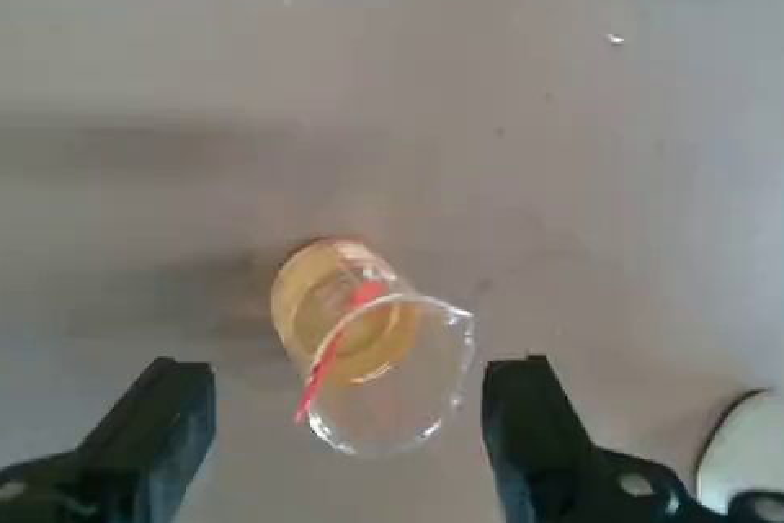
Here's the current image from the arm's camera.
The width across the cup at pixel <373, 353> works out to 8 cm.
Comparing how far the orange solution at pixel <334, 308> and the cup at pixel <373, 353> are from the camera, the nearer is the orange solution.
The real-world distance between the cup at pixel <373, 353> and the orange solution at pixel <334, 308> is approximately 6 cm.
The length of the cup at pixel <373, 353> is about 11 cm.
